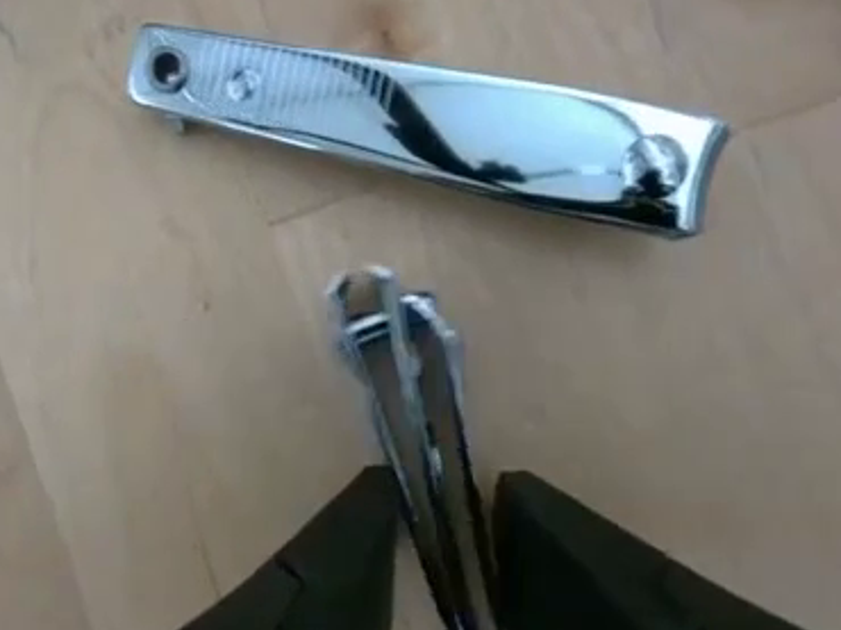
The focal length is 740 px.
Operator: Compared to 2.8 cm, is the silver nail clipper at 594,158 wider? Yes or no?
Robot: No.
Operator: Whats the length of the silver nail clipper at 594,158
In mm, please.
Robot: 71 mm.
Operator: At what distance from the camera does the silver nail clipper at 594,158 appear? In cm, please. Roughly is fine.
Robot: 8 cm.
